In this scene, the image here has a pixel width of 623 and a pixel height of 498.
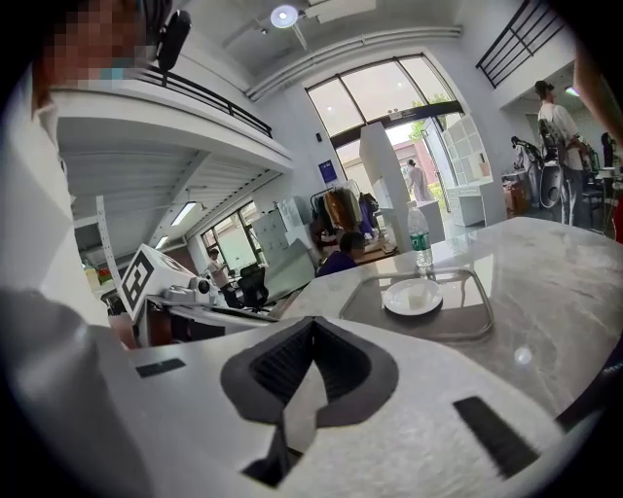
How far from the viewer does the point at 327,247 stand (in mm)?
3148

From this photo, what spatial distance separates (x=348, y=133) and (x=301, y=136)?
1126 millimetres

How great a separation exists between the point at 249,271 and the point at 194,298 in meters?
2.25

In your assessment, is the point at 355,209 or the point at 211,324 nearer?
the point at 211,324

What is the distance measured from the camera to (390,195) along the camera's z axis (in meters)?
1.59

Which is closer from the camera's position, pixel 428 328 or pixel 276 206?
pixel 428 328

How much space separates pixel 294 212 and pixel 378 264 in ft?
8.81

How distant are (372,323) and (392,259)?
38.3 centimetres

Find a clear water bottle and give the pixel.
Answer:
(419, 238)

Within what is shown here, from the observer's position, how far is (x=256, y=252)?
4.48m

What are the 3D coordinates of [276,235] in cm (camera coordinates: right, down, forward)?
(-84.4, -19.9, 336.1)

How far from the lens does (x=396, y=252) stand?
6.678 feet

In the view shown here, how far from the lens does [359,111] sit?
8.766ft

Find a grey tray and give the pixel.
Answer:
[467, 316]

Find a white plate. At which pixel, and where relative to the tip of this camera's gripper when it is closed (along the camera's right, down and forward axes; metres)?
(414,299), offset (0.270, 0.090, 0.220)

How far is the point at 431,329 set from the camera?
22.5 cm

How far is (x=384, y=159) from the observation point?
1495 millimetres

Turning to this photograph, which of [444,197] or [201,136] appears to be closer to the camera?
[201,136]

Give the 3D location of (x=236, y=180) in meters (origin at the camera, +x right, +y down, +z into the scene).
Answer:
(-1.909, -1.587, 3.236)

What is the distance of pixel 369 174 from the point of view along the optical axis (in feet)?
7.44
